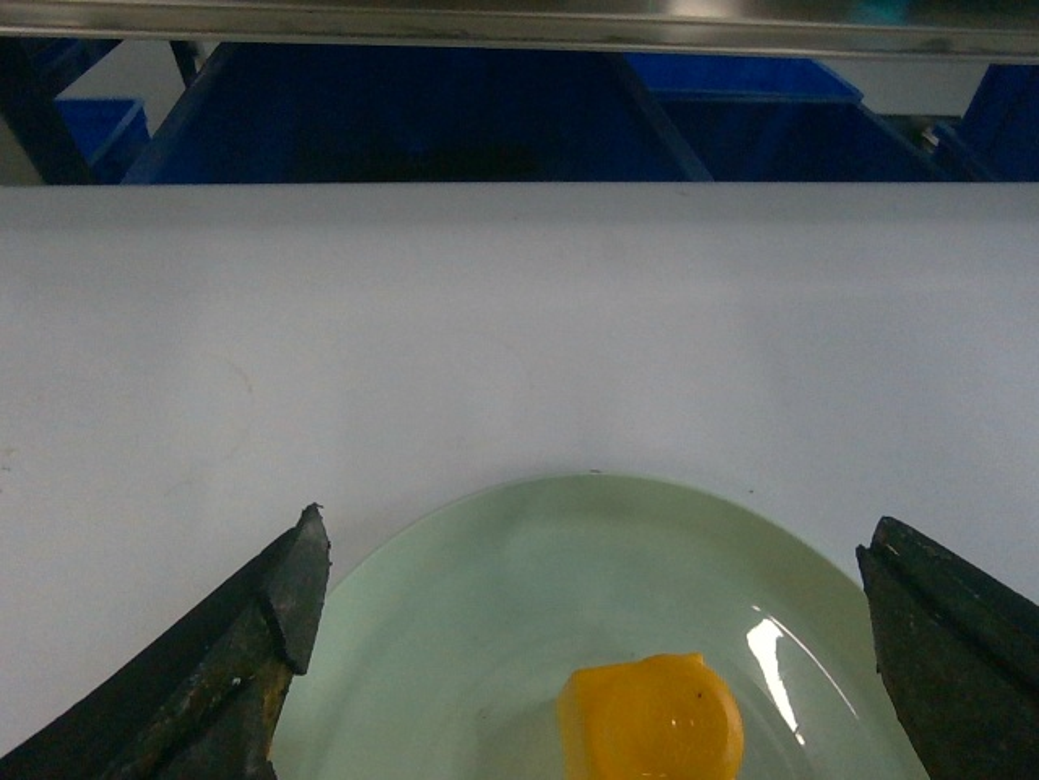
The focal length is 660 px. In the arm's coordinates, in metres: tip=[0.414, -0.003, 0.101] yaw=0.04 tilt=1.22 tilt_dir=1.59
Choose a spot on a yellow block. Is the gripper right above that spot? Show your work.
Yellow block: at (650, 740)
Going straight down, the gripper lands at: (547, 713)
Offset right in the image ≈ 0.015 m
Offset up in the image ≈ -0.017 m
Image right, in the arm's axes = (cos(yaw), sin(yaw)) = (cos(0.04), sin(0.04)) = (0.999, 0.040)
Image up, in the arm's axes = (-sin(yaw), cos(yaw)) = (-0.040, 0.999)
Move = offset right × image right + offset up × image up = 0.015 × (0.999, 0.040) + (-0.017) × (-0.040, 0.999) = (0.016, -0.016) m
Goal = tip + move = (0.414, -0.003) + (0.016, -0.016) = (0.430, -0.019) m
Length of the move = √(0.016² + (-0.016)²) = 0.023 m
Lined up (within 0.02 m)? 0.023 ≥ 0.02, so no
